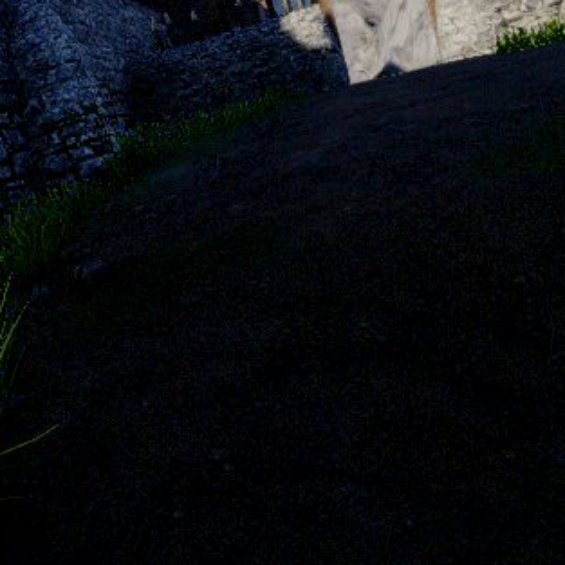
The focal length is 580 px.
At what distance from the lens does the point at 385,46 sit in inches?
2145

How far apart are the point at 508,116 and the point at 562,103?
2.13 ft

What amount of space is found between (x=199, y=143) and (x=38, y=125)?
13.3ft

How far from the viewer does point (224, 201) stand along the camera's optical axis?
7.92 m

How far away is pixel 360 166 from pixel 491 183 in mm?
2046

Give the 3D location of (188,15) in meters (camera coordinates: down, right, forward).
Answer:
(-14.05, -4.79, 27.87)

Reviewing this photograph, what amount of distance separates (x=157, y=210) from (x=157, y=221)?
0.63 metres

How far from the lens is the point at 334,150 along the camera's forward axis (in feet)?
30.0

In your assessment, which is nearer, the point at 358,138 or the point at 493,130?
the point at 493,130

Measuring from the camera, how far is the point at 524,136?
23.7 ft

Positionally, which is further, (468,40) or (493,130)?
(468,40)

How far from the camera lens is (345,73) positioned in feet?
66.6

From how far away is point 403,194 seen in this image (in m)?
6.42

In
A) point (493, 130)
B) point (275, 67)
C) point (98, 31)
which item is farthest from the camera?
point (275, 67)

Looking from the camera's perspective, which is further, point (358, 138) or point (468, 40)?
point (468, 40)

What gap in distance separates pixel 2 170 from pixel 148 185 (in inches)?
157

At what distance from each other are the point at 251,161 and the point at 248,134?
3.54 meters

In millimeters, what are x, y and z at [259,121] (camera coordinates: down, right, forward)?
(-4352, -626, 15015)

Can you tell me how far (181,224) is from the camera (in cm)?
740

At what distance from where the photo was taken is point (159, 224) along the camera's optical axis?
768 centimetres

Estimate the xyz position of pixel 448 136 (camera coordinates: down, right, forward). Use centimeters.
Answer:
(-207, 221, 814)

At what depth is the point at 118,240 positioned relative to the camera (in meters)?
7.44

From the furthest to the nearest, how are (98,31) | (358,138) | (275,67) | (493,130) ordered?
(275,67) > (98,31) > (358,138) > (493,130)
